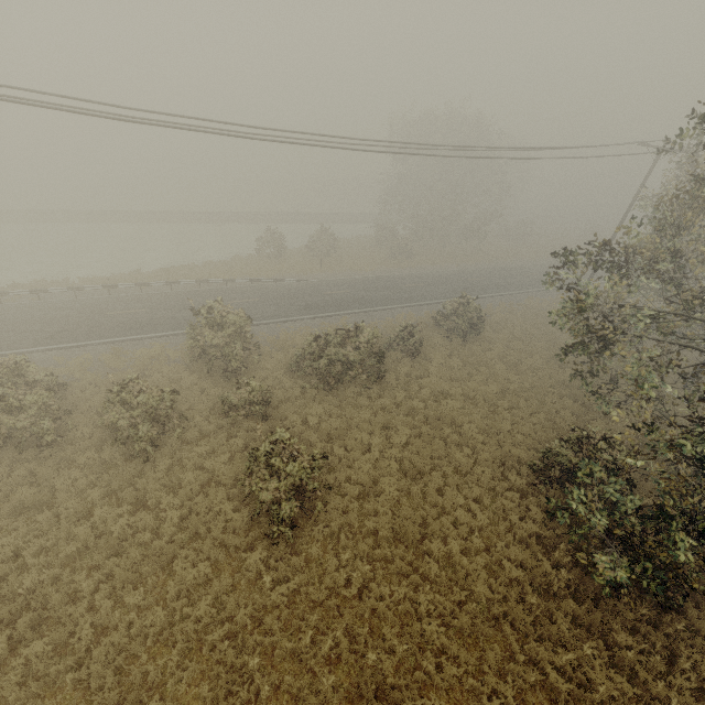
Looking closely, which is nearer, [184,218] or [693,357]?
[693,357]

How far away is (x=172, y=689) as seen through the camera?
24.5 feet

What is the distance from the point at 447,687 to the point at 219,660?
531 cm

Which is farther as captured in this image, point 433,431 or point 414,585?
point 433,431

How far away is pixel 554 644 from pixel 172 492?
12.0 metres

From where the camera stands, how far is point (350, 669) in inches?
327

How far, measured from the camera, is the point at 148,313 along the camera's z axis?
2289 centimetres

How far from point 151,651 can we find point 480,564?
8849 millimetres

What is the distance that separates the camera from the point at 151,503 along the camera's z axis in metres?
11.4

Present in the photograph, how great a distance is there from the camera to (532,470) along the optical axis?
14.1 m

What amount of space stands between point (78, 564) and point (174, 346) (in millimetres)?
12396

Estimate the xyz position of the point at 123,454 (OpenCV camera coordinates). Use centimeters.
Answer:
(-857, 382, 1321)

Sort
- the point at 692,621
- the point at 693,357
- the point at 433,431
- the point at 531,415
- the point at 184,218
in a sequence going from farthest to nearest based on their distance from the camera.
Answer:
1. the point at 184,218
2. the point at 693,357
3. the point at 531,415
4. the point at 433,431
5. the point at 692,621

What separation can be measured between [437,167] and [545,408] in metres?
33.1

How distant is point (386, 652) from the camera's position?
28.3 ft

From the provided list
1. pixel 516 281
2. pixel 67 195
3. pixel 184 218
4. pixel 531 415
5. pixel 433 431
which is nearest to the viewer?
pixel 433 431

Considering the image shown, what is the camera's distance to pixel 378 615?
9.30 metres

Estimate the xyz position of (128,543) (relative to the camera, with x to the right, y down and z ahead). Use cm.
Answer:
(-656, 560, 1032)

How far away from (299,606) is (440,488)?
6207mm

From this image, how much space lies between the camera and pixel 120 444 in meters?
12.9

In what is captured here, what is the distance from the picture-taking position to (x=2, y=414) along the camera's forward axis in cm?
1185

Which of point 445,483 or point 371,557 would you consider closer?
point 371,557

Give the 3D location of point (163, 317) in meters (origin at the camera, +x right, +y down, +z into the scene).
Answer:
(-12.08, -2.22, 22.53)
